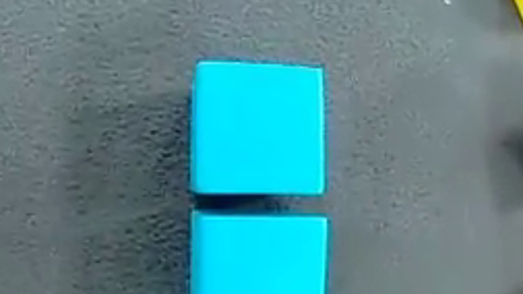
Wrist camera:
Q: Does the small light-blue plastic-looking cube near (x=257, y=112) have a width larger than 6 cm?
(A) No
(B) Yes
A: (A) No
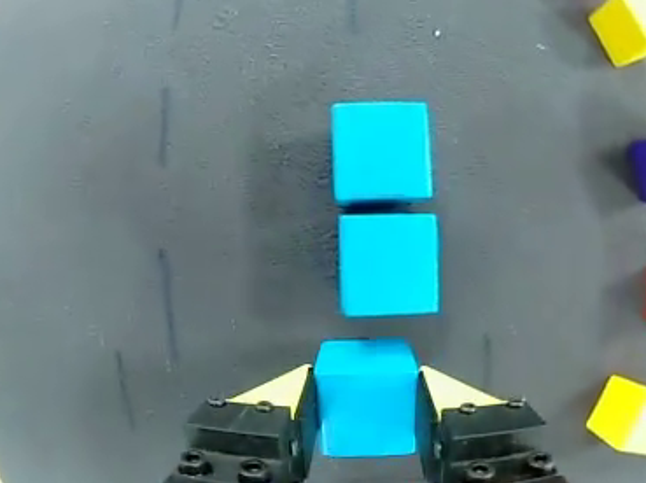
Q: Does the blue cube near (x=389, y=251) have a width larger than 1 cm?
(A) Yes
(B) No
A: (A) Yes
